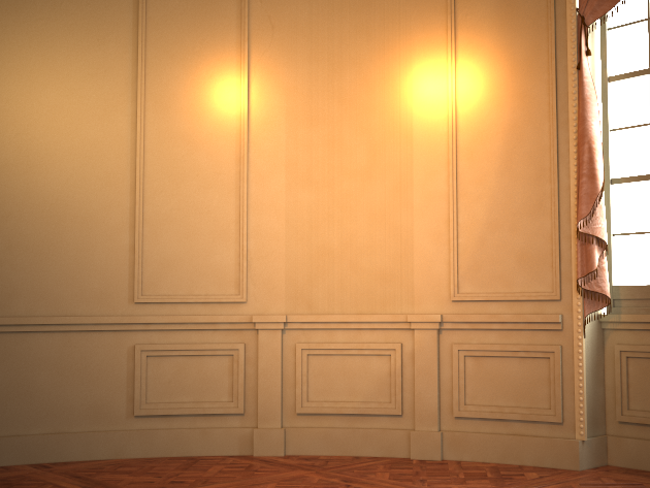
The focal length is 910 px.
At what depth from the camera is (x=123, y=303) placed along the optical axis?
5.90m

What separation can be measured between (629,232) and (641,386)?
893 mm

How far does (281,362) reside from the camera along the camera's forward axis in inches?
231

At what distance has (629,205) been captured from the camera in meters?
5.28

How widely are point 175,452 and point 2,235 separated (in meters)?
1.71

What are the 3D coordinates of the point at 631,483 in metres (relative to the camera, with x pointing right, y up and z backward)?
(1.62, -1.26, -4.75)

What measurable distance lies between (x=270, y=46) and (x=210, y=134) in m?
0.70

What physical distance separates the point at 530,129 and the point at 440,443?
78.0 inches

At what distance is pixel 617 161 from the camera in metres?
5.35

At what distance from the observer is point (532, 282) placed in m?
5.39

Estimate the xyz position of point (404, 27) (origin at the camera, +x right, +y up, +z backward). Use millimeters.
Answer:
(516, 1398, -5869)

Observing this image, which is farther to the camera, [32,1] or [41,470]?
[32,1]

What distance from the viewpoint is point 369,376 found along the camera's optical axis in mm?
5800

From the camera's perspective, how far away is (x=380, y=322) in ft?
19.0

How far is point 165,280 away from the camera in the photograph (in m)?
5.95

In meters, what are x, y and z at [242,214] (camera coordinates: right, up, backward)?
(-0.53, 0.19, -5.98)

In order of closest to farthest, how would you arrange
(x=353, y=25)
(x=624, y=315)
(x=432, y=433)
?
(x=624, y=315) → (x=432, y=433) → (x=353, y=25)

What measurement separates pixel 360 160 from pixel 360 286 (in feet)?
2.66

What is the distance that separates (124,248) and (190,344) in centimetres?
74

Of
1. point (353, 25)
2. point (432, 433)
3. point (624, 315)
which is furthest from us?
point (353, 25)

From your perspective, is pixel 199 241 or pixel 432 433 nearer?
pixel 432 433

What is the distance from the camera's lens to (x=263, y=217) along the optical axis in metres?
5.99

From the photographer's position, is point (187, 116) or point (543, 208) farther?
point (187, 116)
